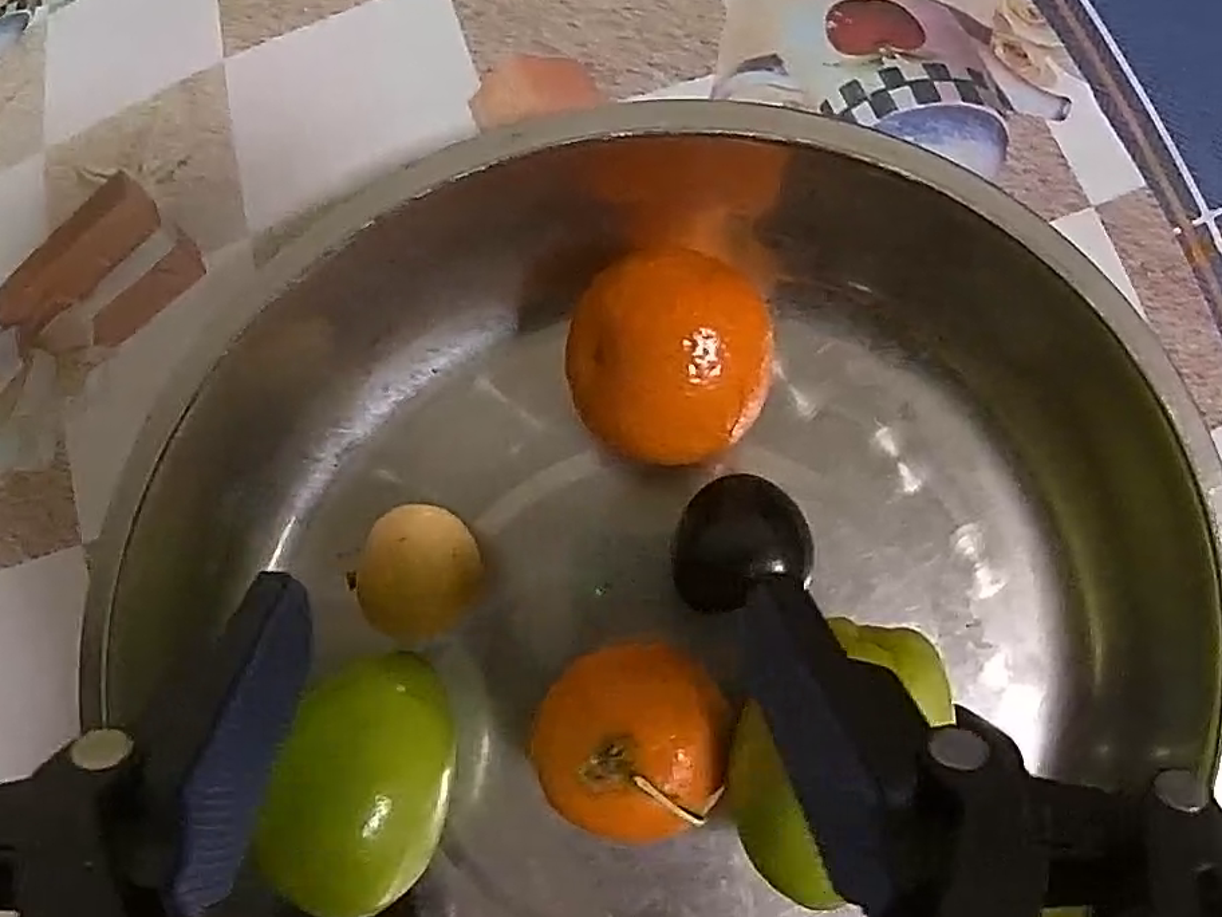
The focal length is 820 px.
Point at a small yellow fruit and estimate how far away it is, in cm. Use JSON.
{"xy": [421, 570], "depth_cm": 15.3}
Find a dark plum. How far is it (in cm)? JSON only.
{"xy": [742, 540], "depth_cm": 14.2}
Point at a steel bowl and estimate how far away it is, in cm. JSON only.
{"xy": [994, 366], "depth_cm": 15.1}
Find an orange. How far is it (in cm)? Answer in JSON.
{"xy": [631, 740], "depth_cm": 12.7}
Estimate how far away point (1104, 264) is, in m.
0.159
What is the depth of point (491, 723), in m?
0.162
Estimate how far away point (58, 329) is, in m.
0.204
